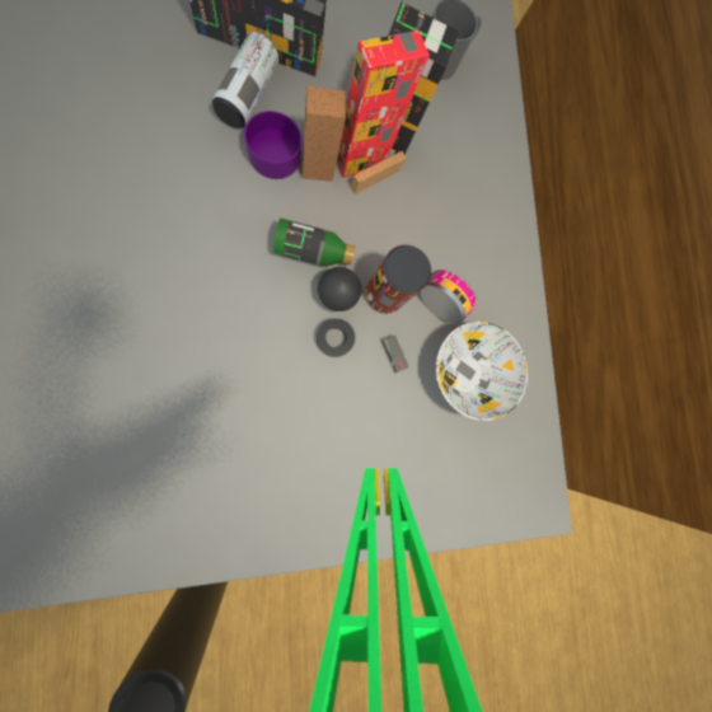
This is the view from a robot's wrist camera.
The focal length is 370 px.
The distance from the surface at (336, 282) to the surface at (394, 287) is 9 centimeters.
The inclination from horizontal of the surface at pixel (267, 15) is 90°.
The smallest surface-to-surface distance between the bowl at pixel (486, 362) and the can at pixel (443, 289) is 1 centimeter.
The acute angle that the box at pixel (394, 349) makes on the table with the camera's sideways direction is 66°.
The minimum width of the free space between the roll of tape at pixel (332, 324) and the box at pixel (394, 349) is 4 centimeters.
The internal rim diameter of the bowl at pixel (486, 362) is 14 centimeters.
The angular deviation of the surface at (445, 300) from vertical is 1°.
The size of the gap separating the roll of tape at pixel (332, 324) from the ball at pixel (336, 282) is 1 centimeter.
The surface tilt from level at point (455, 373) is 0°.
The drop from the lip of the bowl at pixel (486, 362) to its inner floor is 6 centimeters.
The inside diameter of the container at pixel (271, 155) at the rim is 8 centimeters.
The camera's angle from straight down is 12°.
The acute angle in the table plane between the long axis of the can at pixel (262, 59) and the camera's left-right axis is 68°.
